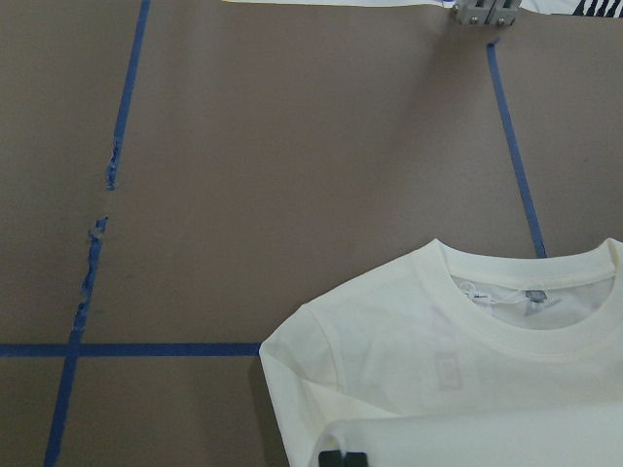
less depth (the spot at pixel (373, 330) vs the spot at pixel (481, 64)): the spot at pixel (373, 330)
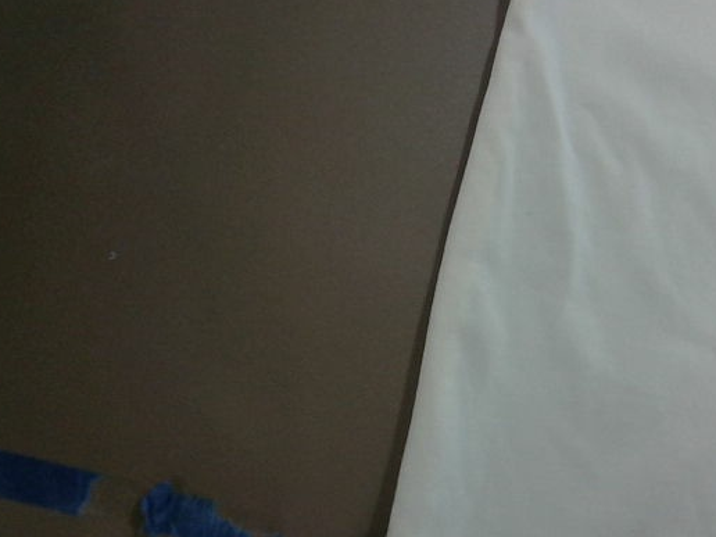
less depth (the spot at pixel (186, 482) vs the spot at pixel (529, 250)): the spot at pixel (186, 482)
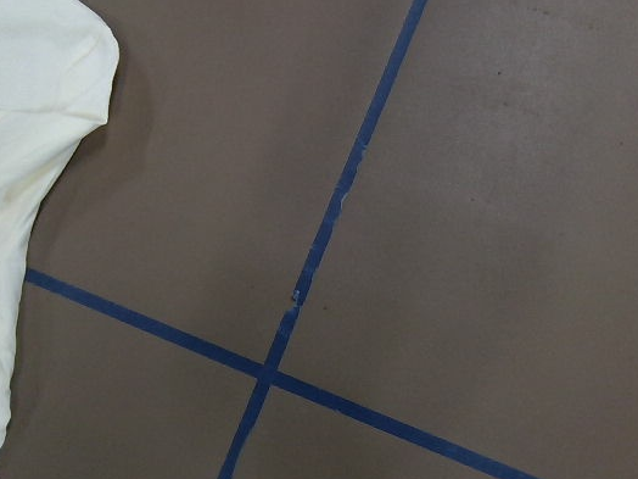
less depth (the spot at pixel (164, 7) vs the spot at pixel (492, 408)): the spot at pixel (492, 408)
